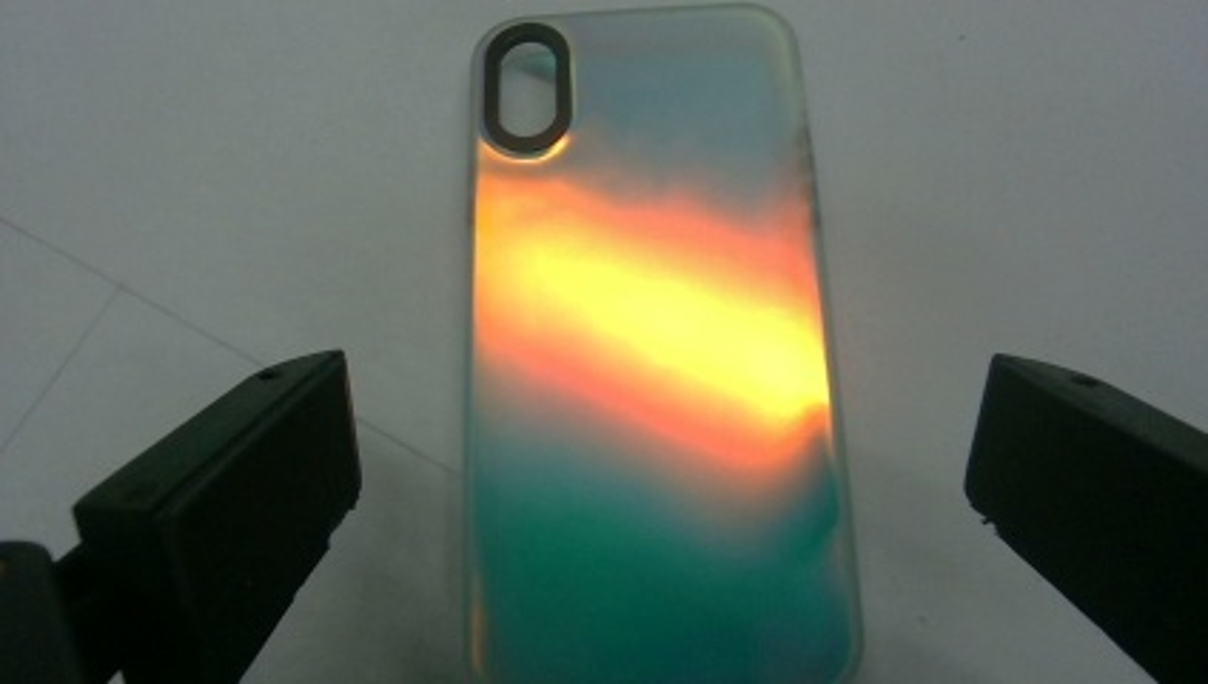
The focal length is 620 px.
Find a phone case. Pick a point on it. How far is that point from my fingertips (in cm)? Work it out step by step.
Where the fingertips would meet: pixel (652, 377), depth ≈ 11.2 cm
Phone case: pixel (656, 354), depth ≈ 13.4 cm
Forward = object depth - fingertip depth = 13.4 - 11.2 = 2.2 cm
Right of the fingertips ≈ 0.3 cm
Down from the fingertips ≈ -0.4 cm
Distance = √(forward² + right² + down²) = √(2.2² + 0.3² + (-0.4)²) = 2.3 cm
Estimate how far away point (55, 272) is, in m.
0.141
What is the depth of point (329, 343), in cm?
13.7
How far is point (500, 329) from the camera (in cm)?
13.5
